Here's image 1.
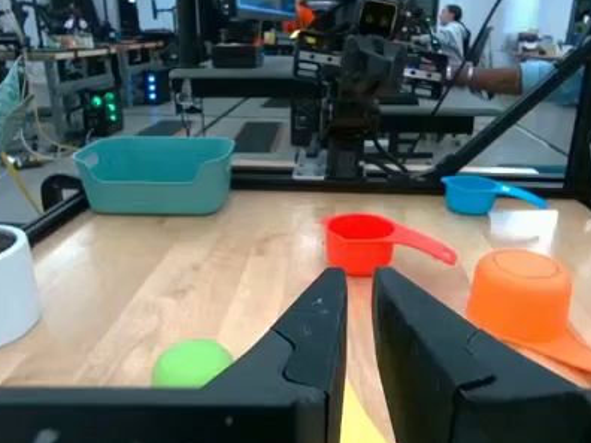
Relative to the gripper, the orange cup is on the right.
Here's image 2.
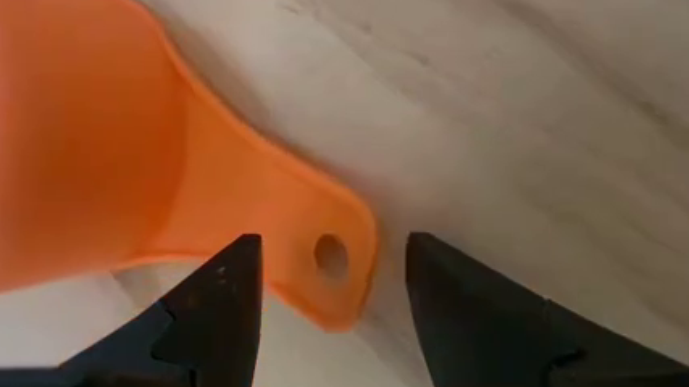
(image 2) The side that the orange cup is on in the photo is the left.
